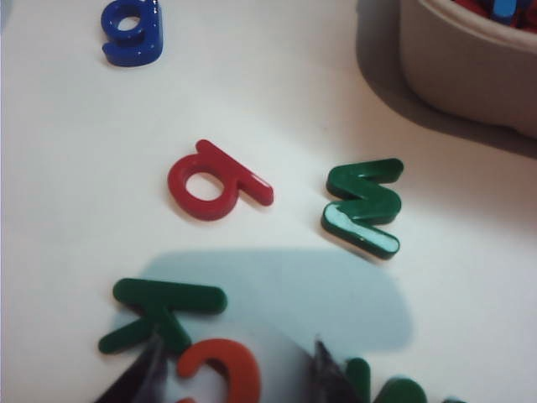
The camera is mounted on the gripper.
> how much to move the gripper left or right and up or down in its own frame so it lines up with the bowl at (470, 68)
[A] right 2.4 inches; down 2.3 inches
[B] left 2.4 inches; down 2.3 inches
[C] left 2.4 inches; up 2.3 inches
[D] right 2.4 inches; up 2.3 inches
[D]
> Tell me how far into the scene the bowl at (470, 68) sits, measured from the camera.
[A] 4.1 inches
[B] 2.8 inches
[A]
